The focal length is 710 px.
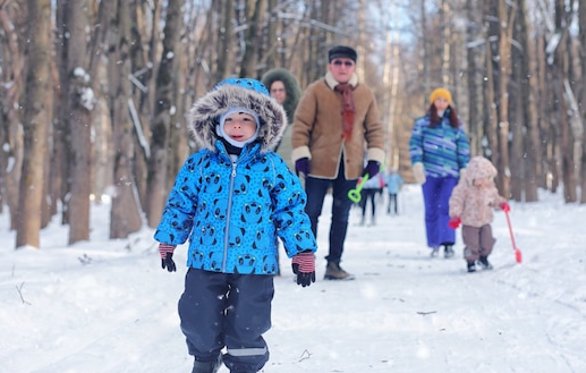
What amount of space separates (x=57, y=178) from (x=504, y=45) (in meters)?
12.8

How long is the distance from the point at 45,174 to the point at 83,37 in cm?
690

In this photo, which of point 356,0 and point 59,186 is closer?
point 59,186

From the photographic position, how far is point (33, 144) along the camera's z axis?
9536mm

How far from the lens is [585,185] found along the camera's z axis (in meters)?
18.2

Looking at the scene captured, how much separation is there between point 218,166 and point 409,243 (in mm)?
8264

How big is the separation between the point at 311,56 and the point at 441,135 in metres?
19.0

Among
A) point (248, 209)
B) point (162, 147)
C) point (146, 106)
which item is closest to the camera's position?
point (248, 209)

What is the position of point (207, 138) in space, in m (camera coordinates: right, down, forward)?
(-0.43, -0.24, 3.61)

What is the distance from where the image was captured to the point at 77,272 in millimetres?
6270

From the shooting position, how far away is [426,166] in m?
9.12

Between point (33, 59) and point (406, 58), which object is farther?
point (406, 58)

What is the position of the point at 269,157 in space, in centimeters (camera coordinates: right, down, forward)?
(-12, -15, 366)

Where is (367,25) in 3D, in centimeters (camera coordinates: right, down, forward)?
(382, -821, 3590)

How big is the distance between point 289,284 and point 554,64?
15.9 metres

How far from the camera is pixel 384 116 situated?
1689 inches

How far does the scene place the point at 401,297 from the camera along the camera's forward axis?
5.95m

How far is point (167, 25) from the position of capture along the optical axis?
12.6m

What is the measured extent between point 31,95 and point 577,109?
1885 cm

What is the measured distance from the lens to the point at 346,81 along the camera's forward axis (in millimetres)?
6863

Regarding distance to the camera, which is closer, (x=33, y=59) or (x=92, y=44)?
(x=33, y=59)

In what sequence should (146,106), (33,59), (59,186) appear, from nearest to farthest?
1. (33,59)
2. (146,106)
3. (59,186)

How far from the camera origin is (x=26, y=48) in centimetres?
1465
